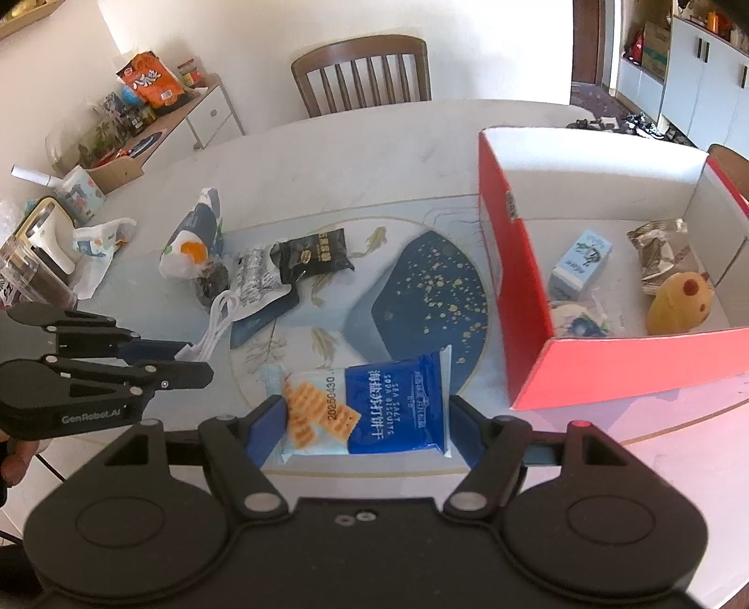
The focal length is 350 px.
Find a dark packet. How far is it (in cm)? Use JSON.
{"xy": [316, 254], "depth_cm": 32.5}
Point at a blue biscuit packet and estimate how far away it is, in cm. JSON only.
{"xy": [393, 409], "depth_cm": 13.3}
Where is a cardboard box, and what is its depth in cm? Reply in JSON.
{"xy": [542, 193], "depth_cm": 30.1}
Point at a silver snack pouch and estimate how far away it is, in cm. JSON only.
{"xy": [661, 241], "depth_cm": 23.0}
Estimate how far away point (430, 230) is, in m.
0.35
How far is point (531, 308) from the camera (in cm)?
17.8
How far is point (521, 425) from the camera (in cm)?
8.9
